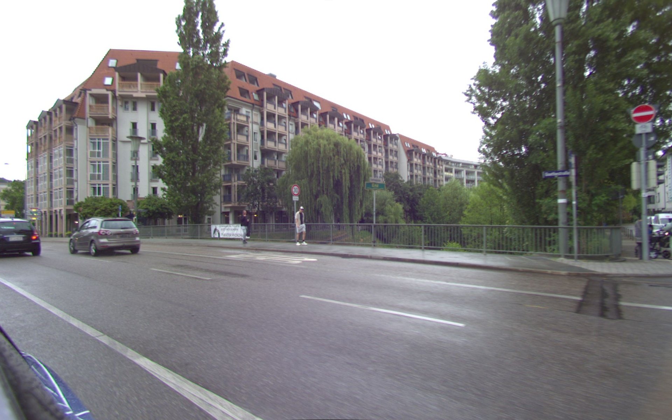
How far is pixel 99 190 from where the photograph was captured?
150 feet

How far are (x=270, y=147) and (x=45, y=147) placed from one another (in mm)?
33784

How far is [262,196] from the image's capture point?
144 feet

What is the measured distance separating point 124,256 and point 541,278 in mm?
14151

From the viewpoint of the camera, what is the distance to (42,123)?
5299 centimetres

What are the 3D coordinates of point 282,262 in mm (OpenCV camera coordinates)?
(-1565, 1684, 11240)

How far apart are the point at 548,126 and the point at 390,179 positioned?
5550 cm

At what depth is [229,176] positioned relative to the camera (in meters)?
47.3

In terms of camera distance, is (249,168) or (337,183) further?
(337,183)

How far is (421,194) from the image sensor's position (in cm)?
7543

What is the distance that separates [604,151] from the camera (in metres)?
12.8

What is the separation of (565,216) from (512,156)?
12.0 feet

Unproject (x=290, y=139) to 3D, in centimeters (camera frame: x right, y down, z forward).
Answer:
(-669, -1115, 5751)

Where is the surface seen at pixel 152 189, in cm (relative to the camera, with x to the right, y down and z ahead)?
(-2342, -253, 4589)

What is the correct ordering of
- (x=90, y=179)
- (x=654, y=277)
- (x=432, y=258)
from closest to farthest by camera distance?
(x=654, y=277)
(x=432, y=258)
(x=90, y=179)

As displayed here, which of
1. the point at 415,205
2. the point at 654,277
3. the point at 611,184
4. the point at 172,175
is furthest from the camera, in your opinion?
the point at 415,205

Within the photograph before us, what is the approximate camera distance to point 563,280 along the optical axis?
8117mm

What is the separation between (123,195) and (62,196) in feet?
33.2

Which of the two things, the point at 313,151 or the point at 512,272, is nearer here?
the point at 512,272

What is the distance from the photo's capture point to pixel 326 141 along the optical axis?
4460 cm

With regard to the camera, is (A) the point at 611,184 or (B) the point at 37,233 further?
(A) the point at 611,184

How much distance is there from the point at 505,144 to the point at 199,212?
2887cm

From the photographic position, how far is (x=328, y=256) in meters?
13.1
